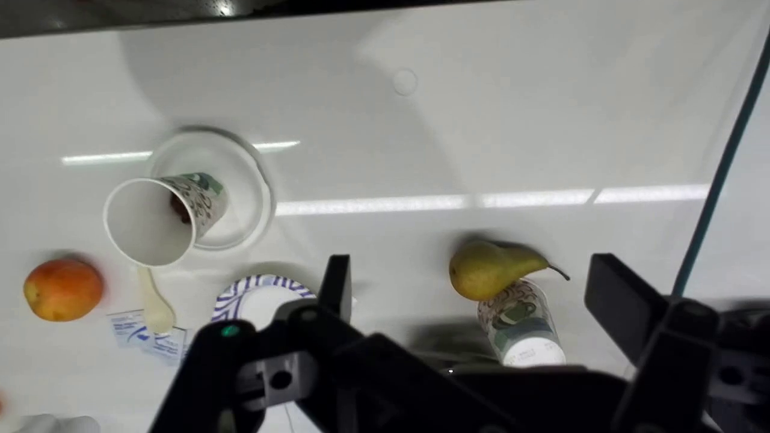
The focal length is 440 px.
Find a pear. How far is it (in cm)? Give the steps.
Position in the image: (488, 265)
Endpoints: (450, 277), (542, 255)
Size in pixels = √((542 - 450)² + (277 - 255)²) = 95 px
Physical size ≈ 11.0 cm
Distance from the camera = focal length · physical size / size in pixels = 440 · 11.0 / 95 = 50.9 cm
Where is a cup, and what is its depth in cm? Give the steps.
Position in the image: (514, 314)
Endpoints: (488, 339), (551, 318)
Size in pixels = √((551 - 488)² + (339 - 318)²) = 66 px
Physical size ≈ 6.8 cm
Distance from the camera = focal length · physical size / size in pixels = 440 · 6.8 / 66 = 45.3 cm
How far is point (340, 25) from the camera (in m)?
0.463
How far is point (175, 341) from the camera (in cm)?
58.5
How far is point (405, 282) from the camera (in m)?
0.543
